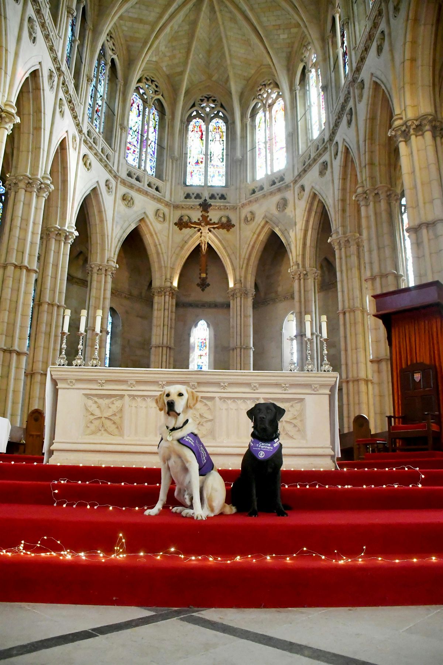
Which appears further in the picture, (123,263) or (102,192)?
(123,263)

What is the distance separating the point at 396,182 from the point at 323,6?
7.37m

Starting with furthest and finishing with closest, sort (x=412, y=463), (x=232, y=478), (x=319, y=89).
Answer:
1. (x=319, y=89)
2. (x=412, y=463)
3. (x=232, y=478)

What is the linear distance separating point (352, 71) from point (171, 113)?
10.6 metres

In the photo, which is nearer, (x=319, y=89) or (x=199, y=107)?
(x=319, y=89)

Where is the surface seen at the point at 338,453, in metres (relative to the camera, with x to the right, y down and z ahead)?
(1.51, 1.57, 6.52)

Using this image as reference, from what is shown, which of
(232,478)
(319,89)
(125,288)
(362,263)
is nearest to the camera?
(232,478)

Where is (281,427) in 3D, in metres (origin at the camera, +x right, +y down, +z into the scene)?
(0.78, 1.24, 6.57)

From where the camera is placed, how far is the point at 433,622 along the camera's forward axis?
2.20 m

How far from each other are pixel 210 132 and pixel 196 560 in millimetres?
22663

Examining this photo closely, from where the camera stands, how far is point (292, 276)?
61.5 feet

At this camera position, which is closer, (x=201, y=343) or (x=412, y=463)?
(x=412, y=463)

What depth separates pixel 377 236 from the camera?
1249 centimetres

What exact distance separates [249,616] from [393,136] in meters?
10.8

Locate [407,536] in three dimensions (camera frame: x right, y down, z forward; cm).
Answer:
(109, 120, 297)

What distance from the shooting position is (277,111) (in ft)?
70.0

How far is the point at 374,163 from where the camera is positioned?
1320cm

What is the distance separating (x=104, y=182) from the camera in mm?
18484

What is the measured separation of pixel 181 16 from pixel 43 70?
10.2 metres

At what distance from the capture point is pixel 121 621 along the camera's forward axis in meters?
2.17

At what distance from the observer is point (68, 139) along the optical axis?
605 inches

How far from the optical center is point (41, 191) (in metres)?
12.9

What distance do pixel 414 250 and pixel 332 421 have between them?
4933mm
